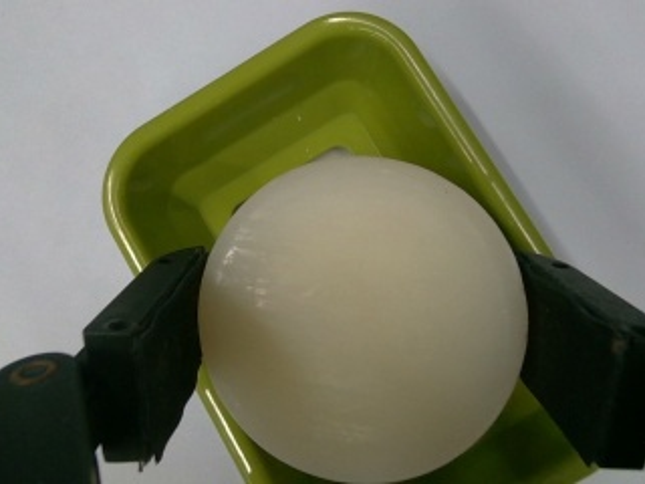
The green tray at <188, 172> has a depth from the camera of 12.8 cm.
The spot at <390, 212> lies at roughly 7.8 cm from the camera.
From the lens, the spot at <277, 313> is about 7.8 cm away.
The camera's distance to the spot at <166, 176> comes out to 12.4 cm.
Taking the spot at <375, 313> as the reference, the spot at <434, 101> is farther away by 3.2 cm.
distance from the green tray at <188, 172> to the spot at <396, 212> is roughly 7.4 cm
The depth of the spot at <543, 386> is 8.1 cm.
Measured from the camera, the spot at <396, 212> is 7.8 cm away.
